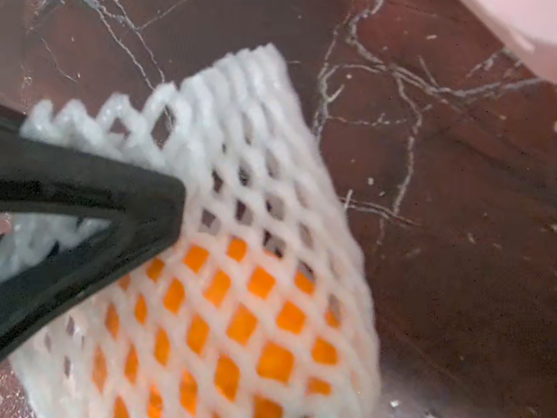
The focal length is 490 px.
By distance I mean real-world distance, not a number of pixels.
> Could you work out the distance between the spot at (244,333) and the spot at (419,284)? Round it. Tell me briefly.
Close to 9 cm.
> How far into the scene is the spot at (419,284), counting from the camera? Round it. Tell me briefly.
The spot at (419,284) sits about 17 cm away.
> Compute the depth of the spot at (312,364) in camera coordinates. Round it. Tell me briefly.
It's 10 cm away.
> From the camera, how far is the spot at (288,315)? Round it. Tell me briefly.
Estimated at 11 cm.
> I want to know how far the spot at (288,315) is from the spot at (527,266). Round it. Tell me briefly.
It's about 9 cm.
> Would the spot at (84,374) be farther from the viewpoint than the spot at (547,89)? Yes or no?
no
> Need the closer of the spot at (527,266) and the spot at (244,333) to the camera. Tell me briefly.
The spot at (244,333) is closer.
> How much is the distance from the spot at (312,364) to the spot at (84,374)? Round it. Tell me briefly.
roughly 5 cm
